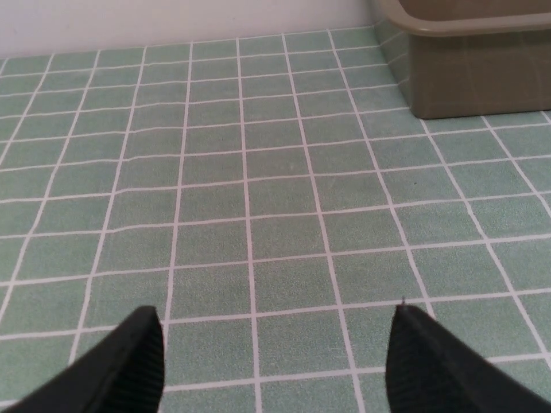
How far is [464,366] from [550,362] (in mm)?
206

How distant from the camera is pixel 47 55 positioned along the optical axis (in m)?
0.540

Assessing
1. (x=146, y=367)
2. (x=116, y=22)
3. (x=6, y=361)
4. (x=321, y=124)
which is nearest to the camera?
(x=146, y=367)

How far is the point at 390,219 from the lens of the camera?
0.337 meters

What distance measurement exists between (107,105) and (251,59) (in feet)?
0.481

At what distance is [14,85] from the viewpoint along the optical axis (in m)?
0.494

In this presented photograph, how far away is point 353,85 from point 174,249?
23.8 cm

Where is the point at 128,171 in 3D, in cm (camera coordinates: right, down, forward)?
(-11.0, -2.6, 38.7)

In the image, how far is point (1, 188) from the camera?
0.379m

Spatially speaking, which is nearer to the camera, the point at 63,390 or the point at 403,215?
the point at 63,390

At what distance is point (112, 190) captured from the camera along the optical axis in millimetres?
372

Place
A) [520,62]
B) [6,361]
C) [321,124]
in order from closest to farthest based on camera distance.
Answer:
[6,361]
[520,62]
[321,124]

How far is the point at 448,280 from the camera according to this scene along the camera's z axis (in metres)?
0.299

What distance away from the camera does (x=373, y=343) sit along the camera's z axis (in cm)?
27.0

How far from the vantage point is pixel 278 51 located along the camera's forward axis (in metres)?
0.523

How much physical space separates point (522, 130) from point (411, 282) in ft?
0.602

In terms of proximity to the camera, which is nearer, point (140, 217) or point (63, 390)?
point (63, 390)

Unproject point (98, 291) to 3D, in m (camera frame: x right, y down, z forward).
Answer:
(-0.104, 0.050, 0.303)

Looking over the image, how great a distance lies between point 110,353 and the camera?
0.091m

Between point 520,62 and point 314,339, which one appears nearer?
point 314,339

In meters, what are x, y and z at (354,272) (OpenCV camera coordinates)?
(0.047, 0.039, 0.306)

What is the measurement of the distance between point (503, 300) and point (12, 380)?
10.32 inches

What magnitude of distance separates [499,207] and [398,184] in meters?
0.065
